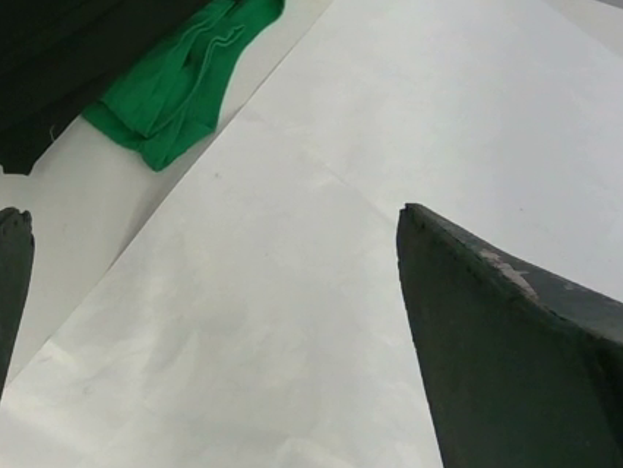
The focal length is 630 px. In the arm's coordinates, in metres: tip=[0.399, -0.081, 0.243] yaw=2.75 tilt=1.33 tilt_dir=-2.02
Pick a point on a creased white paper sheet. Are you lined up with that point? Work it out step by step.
Creased white paper sheet: at (225, 378)
Spot straight below the gripper: (123, 347)
Gap right in the picture: about 0.056 m
Gap up in the picture: about -0.016 m
Picture right, in the arm's axes = (cos(yaw), sin(yaw)) = (cos(2.75), sin(2.75)) = (-0.924, 0.382)
Picture up, in the arm's axes = (-sin(yaw), cos(yaw)) = (-0.382, -0.924)
Move = gap right * picture right + gap up * picture up = 0.056 * (-0.924, 0.382) + (-0.016) * (-0.382, -0.924) = (-0.046, 0.036) m
New position = tip + move = (0.399, -0.081) + (-0.046, 0.036) = (0.353, -0.045) m
Distance to move = sqrt((-0.046)^2 + 0.036^2) = 0.058 m
Lined up (within 0.02 m)? 0.058 >= 0.02, so no
